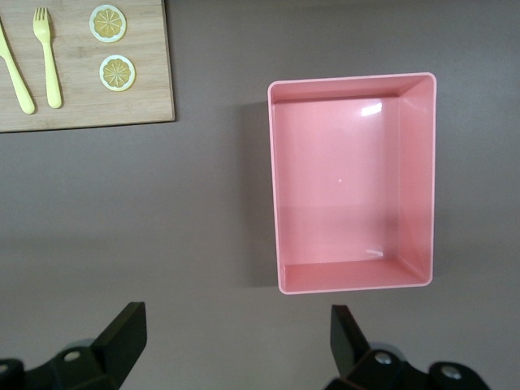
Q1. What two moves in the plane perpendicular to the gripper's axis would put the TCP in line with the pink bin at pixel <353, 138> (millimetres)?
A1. Go 173 millimetres right and 115 millimetres up.

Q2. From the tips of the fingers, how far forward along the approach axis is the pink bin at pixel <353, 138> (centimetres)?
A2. 39.9 centimetres forward.

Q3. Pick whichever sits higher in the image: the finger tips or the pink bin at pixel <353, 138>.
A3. In the image, the pink bin at pixel <353, 138> appears higher than the finger tips.

